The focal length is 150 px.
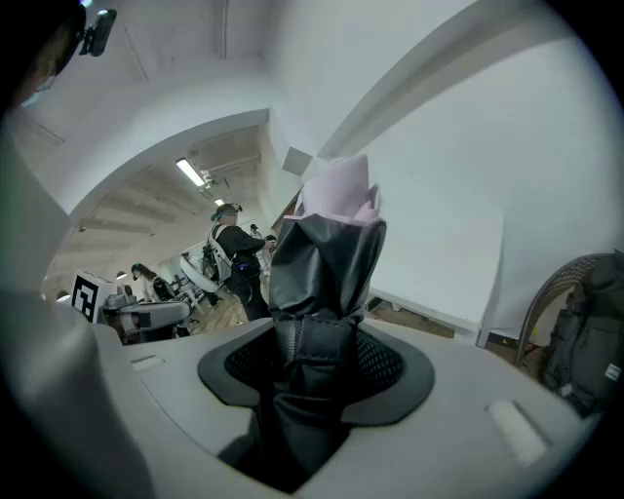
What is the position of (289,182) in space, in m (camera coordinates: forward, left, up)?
(2.020, 0.351, 0.932)

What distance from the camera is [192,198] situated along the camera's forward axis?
4.177 m

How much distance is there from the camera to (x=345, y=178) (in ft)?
0.308

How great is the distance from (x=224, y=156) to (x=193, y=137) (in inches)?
78.11

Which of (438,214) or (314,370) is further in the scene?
(438,214)

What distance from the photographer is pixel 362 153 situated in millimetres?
874

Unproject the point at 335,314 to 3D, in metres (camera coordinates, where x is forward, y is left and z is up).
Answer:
(0.088, -0.014, -0.043)

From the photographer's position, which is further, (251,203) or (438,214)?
(251,203)

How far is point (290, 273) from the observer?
91mm

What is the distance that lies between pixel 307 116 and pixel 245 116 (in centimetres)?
63.2

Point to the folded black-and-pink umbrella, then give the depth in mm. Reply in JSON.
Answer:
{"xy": [327, 243], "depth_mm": 82}

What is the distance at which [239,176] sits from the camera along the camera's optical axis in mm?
3797

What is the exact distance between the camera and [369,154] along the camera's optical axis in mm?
832

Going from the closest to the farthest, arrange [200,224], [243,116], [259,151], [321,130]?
[321,130]
[243,116]
[259,151]
[200,224]

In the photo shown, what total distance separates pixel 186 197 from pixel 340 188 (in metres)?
6.030

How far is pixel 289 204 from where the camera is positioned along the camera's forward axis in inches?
98.00

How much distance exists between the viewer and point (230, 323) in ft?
7.192

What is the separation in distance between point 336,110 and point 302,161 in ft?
1.831
